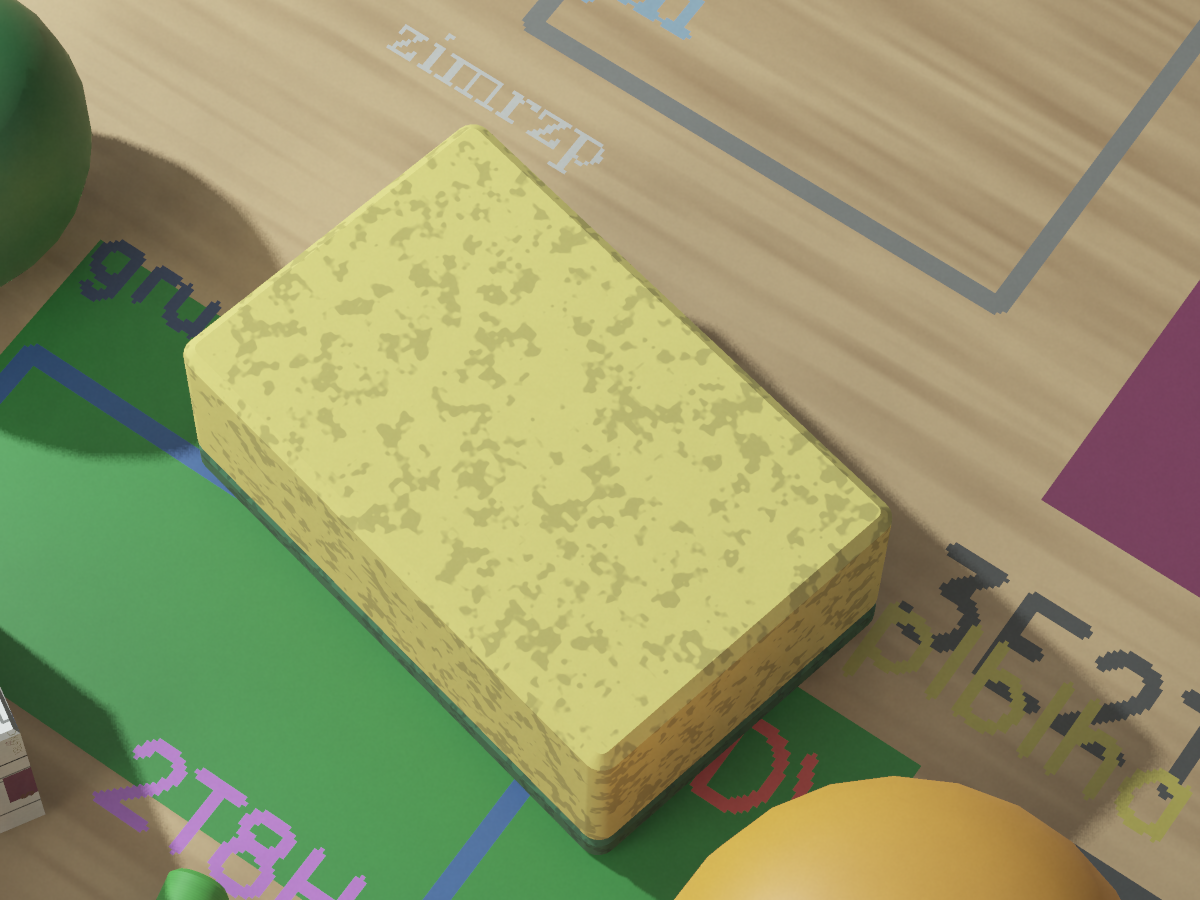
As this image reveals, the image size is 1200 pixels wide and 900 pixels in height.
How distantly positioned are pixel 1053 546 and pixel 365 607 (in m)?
0.12

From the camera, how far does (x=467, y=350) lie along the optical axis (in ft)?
2.10

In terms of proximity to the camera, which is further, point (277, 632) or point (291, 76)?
point (291, 76)

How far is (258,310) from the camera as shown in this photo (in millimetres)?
644

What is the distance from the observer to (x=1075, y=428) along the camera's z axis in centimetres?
68.2

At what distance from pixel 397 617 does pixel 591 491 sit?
0.04 m

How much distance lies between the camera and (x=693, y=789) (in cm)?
65.1

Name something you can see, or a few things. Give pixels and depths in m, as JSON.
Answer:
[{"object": "sponge", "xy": [537, 485], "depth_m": 0.631}]

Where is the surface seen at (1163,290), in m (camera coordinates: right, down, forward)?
(0.099, -0.028, 0.694)

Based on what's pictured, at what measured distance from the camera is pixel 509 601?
24.47 inches

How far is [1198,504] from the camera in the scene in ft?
2.22

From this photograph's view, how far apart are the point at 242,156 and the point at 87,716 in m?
0.11

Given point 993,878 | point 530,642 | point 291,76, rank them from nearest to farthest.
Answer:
point 993,878 < point 530,642 < point 291,76

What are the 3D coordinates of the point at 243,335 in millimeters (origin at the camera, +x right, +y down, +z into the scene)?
(-58, -19, 642)

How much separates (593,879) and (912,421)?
0.10m

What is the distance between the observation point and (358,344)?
0.64m

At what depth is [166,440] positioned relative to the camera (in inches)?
26.70
